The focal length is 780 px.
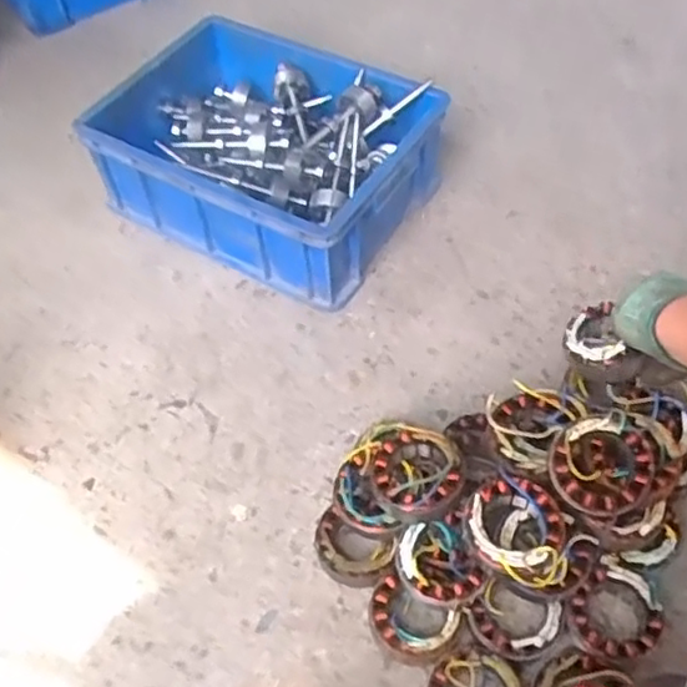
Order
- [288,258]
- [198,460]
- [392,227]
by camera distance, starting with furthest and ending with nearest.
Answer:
[392,227], [288,258], [198,460]

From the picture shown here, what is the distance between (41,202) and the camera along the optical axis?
1.133 metres

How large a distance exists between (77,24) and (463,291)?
2.841 ft

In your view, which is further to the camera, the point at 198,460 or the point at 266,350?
the point at 266,350

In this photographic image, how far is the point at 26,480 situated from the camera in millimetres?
852

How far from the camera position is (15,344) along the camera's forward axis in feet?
3.162

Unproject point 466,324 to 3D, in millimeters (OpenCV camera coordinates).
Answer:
(153, -23, 962)

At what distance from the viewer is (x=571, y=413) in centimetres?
76.5

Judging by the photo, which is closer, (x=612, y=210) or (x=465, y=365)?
(x=465, y=365)

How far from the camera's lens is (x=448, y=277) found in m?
1.014

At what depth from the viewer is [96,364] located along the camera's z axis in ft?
3.079

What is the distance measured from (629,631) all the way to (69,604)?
0.545m

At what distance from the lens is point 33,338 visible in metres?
0.972

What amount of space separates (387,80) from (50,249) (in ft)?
1.684

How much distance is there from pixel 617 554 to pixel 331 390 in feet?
1.160

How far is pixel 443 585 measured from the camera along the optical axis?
713mm

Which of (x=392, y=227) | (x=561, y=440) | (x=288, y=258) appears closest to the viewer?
(x=561, y=440)

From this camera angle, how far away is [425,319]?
0.970 metres

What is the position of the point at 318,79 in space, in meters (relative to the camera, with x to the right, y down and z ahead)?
(-0.034, -0.365, 1.071)

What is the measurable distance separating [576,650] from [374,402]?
0.335 m

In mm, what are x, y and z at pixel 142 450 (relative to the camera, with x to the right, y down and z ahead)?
(-224, 120, 866)

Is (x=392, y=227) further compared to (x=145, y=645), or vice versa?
(x=392, y=227)

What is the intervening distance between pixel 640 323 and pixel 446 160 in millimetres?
519
